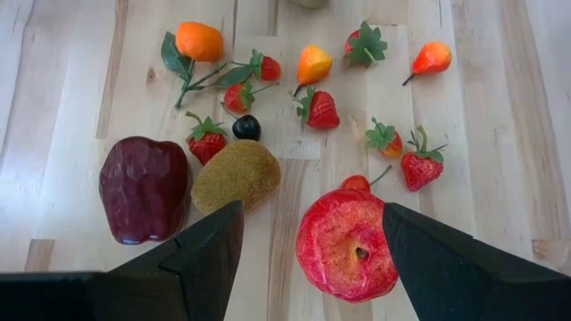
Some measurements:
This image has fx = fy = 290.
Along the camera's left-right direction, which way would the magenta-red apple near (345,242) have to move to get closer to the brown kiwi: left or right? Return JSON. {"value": "left"}
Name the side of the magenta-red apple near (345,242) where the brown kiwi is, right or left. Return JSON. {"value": "left"}
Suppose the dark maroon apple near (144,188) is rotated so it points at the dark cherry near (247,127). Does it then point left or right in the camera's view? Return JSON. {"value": "right"}
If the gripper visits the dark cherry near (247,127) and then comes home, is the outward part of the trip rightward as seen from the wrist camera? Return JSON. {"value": "no"}
